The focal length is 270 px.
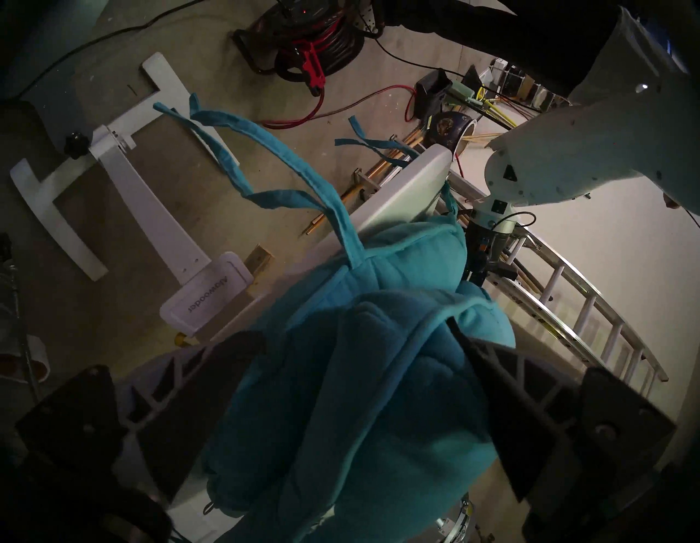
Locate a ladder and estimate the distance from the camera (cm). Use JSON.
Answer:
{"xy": [587, 303], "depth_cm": 145.4}

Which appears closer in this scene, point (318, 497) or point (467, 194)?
point (318, 497)

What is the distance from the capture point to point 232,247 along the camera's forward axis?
1.173 metres

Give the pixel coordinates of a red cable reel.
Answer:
(314, 34)

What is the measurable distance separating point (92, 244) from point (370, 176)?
4.704 feet

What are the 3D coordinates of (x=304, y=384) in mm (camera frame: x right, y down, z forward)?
(-24, 67, 145)

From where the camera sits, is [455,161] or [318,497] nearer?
[318,497]

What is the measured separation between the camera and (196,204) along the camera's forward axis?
0.913 m

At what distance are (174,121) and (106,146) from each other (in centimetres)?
25.7

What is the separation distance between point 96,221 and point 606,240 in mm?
2935

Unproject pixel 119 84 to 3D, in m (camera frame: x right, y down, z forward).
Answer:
(-0.564, -0.446, 0.514)

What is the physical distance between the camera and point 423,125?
188.5 cm

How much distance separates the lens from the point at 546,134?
25.2 cm

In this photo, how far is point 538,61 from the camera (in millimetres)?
663

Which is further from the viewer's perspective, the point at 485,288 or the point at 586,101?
the point at 485,288

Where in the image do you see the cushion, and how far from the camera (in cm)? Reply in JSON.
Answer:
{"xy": [360, 398], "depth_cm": 10.0}

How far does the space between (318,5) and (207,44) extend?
330 millimetres

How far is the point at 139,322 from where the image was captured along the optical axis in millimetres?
995

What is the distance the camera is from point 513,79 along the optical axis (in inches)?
90.57

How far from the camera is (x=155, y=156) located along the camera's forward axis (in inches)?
27.69
